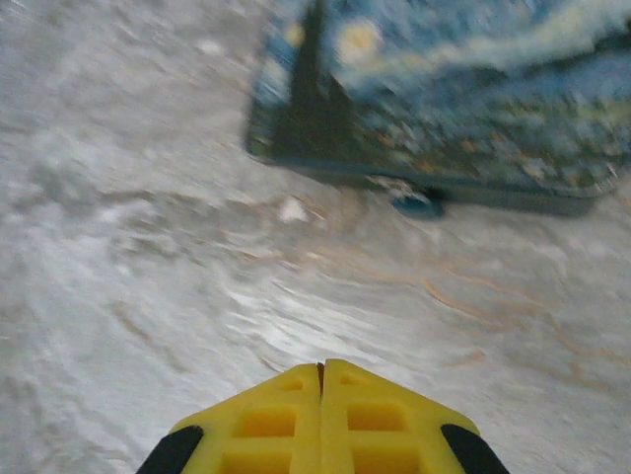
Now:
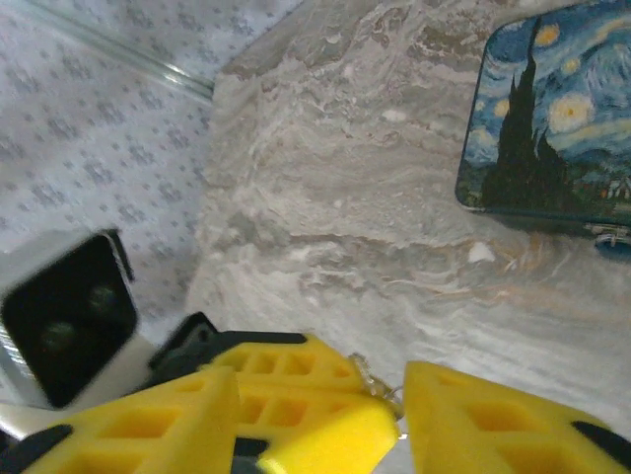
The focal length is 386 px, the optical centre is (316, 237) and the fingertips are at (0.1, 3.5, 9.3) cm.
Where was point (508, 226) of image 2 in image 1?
[317, 180]
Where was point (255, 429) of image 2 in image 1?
out of view
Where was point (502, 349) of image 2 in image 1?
[309, 316]
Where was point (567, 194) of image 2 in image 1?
[351, 141]
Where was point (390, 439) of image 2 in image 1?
out of view
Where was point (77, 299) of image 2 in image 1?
out of view
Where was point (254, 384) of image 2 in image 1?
out of view
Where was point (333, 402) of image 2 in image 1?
out of view
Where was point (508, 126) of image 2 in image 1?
[298, 58]
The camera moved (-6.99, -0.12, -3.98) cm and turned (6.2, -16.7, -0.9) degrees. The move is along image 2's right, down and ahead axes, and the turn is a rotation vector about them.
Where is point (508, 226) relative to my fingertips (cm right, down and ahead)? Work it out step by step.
In image 1: (317, 180)
Lens distortion: small
Without the rotation = (317, 180) rotated by (-6.2, 16.7, 0.9) degrees = (433, 222)
Parallax in x = 433 - 508 = -75 px
Pixels from centre = 433 - 316 = 117 px
Depth = (focal length * move right - pixels from centre * move ahead) / parallax = (386 * (-6.99) - 117 * (-3.98)) / (-75) = (-2698.14 - (-465.66)) / (-75) = -2232.48 / (-75) = 29.8 cm
Right of the camera = (x - centre x) * depth / focal length = (508 - 316) * 29.8 / 386 = 14.8 cm
Down from the camera = (y - centre y) * depth / focal length = (226 - 237) * 29.8 / 386 = -0.8 cm
From the fingertips = (right, down, depth) - fingertips = (14.8, -0.8, 29.8) - (0.1, 3.5, 9.3) = (14.7, -4.3, 20.5) cm
Between the fingers? no
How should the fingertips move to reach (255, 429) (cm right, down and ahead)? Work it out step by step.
In image 1: out of view, so can't triangulate
Estimated depth: about 11.0 cm
Right of the camera = (x - centre x) * depth / focal length = (255 - 316) * 11.0 / 386 = -1.7 cm
Down from the camera = (y - centre y) * depth / focal length = (429 - 237) * 11.0 / 386 = 5.5 cm
From the fingertips = (right, down, depth) - fingertips = (-1.7, 5.5, 11.0) - (0.1, 3.5, 9.3) = (-1.8, 2.0, 1.7) cm
Between the fingers? no
